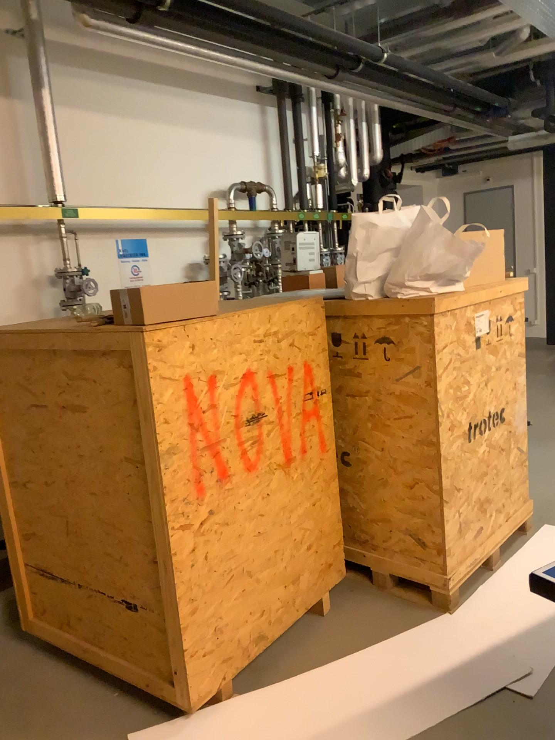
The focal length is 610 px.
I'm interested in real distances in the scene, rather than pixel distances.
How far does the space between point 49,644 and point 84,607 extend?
0.42 meters

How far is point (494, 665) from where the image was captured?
7.48 feet

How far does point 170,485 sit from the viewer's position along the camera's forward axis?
1.99 meters

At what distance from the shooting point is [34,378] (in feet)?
7.63

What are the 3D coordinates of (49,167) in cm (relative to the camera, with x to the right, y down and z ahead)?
(-123, -105, 333)

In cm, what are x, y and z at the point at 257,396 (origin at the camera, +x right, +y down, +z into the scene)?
(-7, 13, 234)

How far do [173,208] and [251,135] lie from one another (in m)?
1.15

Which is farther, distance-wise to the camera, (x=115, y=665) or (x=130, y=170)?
(x=130, y=170)

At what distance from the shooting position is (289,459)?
8.28 ft

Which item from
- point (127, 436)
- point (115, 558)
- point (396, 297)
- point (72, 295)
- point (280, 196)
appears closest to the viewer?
point (127, 436)

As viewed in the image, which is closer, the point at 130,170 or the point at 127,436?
the point at 127,436

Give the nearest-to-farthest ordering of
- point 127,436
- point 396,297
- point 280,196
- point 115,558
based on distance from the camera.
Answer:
point 127,436, point 115,558, point 396,297, point 280,196

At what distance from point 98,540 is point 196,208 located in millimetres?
2653

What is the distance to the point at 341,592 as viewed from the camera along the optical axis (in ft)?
9.50

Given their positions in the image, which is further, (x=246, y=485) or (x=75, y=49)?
(x=75, y=49)

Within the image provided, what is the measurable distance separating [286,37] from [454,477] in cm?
257

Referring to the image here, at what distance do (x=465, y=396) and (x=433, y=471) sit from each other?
37cm

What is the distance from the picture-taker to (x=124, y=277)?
12.8 feet

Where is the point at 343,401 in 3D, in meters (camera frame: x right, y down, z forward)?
(0.32, 0.19, 2.86)

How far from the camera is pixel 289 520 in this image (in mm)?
2525

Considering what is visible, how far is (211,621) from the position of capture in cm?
215

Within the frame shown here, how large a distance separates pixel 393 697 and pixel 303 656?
401 millimetres

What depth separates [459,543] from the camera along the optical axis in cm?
279
